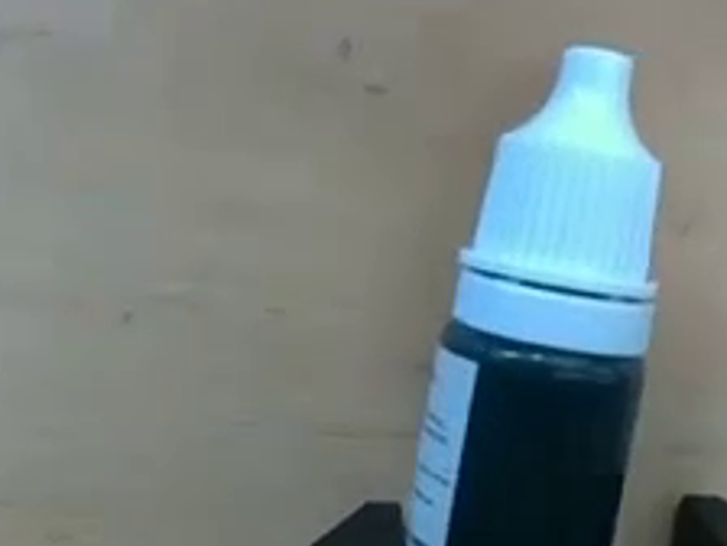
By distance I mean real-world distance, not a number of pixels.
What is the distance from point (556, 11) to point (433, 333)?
0.101ft

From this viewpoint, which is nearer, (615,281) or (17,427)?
(615,281)

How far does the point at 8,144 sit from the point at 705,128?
0.064 metres

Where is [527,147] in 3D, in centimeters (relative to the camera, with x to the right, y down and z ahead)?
(1.3, -1.0, 8.7)

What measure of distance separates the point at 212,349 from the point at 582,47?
44mm

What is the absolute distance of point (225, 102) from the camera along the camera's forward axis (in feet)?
0.324

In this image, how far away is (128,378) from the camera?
104mm

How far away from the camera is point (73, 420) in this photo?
105 mm

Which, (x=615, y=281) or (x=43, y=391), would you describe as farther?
(x=43, y=391)

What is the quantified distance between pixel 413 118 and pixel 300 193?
0.041 feet

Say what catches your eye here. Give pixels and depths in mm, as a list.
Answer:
- dark white-capped dropper bottle [533, 385]: 84 mm

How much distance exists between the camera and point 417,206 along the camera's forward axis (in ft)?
0.321

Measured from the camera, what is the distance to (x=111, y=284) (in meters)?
0.102

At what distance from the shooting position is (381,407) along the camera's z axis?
10.1 cm

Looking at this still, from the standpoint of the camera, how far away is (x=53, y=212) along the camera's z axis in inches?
4.02

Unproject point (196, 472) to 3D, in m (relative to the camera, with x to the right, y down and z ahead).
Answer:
(-0.016, 0.020, 0.104)

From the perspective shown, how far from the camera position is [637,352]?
0.086 meters
